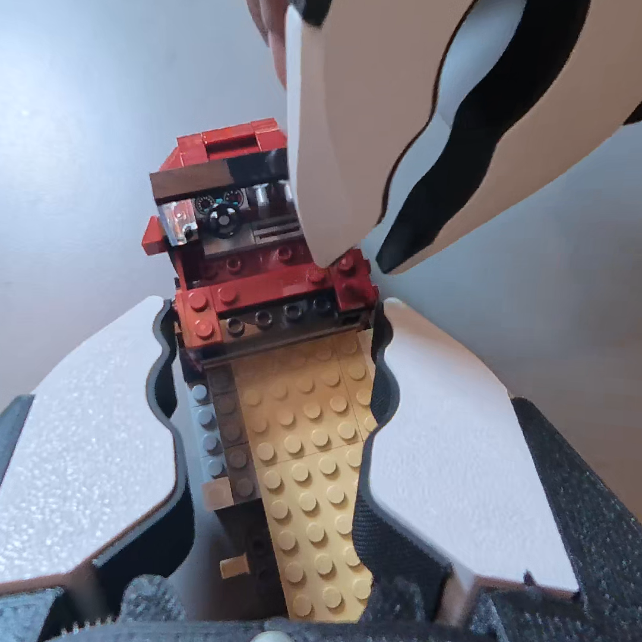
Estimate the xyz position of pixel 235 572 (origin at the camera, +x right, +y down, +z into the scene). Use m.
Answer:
(-0.025, 0.071, 0.131)

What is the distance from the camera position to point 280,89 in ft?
0.667

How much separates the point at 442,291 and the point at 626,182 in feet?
0.297

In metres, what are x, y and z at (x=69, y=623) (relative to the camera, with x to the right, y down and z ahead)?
(-0.033, 0.040, 0.058)

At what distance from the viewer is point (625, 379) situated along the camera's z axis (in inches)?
6.90

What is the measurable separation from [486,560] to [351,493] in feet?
0.238

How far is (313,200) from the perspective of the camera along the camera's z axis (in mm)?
100

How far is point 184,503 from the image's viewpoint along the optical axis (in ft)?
0.231

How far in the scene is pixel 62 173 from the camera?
7.10 inches

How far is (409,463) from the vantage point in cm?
7.9

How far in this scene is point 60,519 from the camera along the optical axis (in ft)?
0.210

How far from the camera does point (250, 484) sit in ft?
0.438

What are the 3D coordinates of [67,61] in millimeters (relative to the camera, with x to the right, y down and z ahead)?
(-110, -111, 198)

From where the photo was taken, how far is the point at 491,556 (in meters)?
0.066
